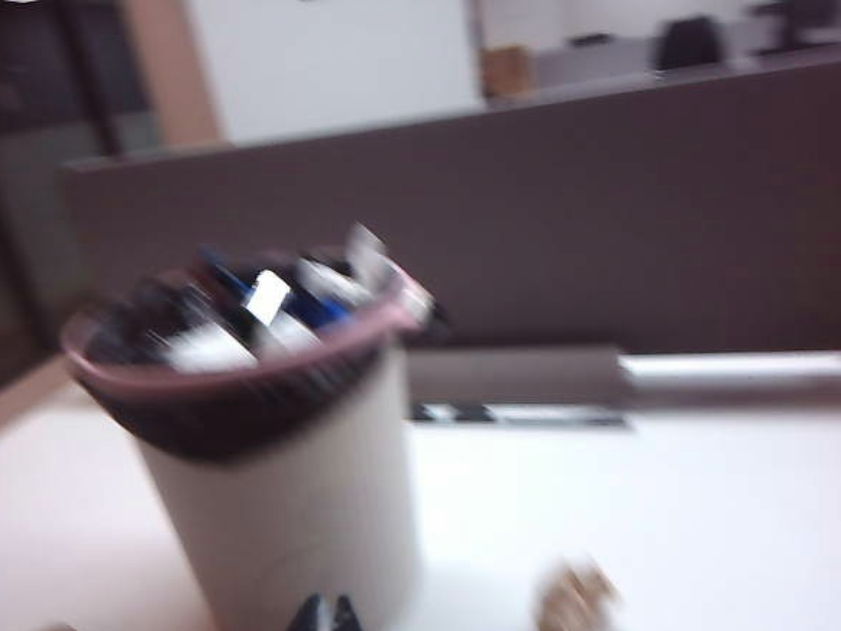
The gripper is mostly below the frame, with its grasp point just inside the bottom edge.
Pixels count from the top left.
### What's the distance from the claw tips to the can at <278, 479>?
0.340 meters

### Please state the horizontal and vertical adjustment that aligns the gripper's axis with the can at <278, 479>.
left by 0.066 meters and down by 0.216 meters

